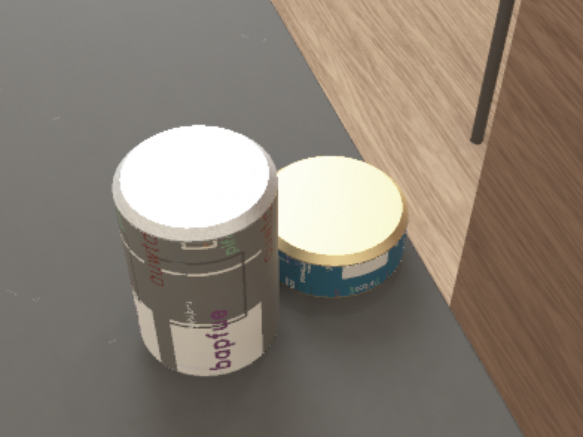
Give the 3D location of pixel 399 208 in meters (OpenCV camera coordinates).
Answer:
(0.059, -0.005, 0.481)

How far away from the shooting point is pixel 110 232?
515 millimetres

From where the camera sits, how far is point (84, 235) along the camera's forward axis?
0.51 meters

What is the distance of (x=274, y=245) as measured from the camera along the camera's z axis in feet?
1.34

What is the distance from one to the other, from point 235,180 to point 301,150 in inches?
7.24

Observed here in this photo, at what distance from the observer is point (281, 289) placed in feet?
1.59

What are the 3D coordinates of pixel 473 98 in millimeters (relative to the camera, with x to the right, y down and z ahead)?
(419, -274, 2034)

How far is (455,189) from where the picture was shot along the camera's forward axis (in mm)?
1826

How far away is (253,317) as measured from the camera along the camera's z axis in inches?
16.56

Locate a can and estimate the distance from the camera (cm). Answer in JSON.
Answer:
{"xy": [201, 247], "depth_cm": 37.0}

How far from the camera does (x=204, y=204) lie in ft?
1.24

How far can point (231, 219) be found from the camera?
14.58 inches

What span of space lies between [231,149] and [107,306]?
0.13 m
